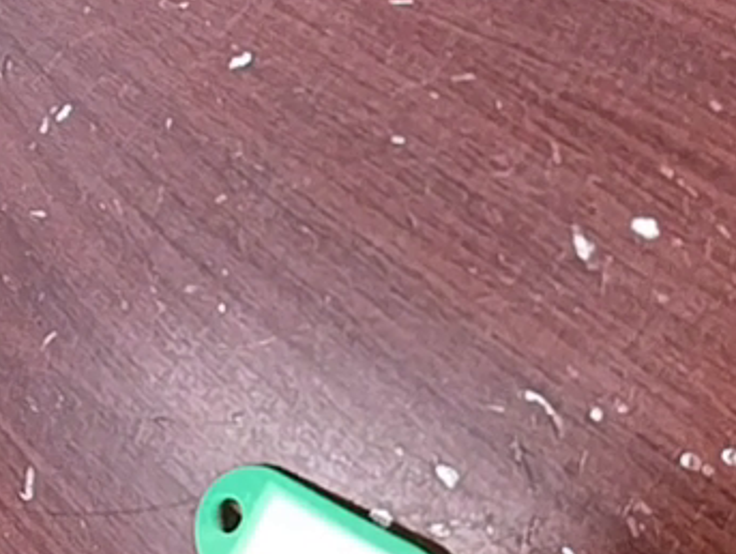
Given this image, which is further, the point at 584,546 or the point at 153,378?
the point at 153,378

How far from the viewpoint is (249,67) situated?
0.137 metres

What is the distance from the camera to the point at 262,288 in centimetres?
12.8

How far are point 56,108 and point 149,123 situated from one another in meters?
0.033

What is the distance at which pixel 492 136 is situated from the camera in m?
0.114

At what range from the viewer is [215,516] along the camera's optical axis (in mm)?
123

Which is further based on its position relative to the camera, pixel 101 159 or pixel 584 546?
pixel 101 159

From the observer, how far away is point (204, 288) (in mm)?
133

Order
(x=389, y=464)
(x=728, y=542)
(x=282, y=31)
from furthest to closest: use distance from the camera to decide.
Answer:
(x=282, y=31), (x=389, y=464), (x=728, y=542)

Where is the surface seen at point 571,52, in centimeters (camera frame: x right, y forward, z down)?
(3.2, 11.1, -3.6)

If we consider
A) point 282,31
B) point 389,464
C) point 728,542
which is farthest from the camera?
point 282,31

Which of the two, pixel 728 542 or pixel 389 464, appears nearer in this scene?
pixel 728 542

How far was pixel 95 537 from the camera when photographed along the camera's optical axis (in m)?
0.138

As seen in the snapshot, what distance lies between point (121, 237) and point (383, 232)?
5.8cm

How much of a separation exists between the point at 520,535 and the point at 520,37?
0.261 ft

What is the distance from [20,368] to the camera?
0.501ft

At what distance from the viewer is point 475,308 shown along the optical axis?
11.1cm

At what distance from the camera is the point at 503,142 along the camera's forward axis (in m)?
0.113

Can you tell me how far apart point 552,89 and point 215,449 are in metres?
0.085

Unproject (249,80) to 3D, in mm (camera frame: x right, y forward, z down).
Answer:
(-23, 136, -38)

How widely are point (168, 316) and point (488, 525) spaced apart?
0.071m

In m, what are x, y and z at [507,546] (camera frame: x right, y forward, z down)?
(0.021, 0.104, 0.041)

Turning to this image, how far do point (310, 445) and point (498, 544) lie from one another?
0.035 m
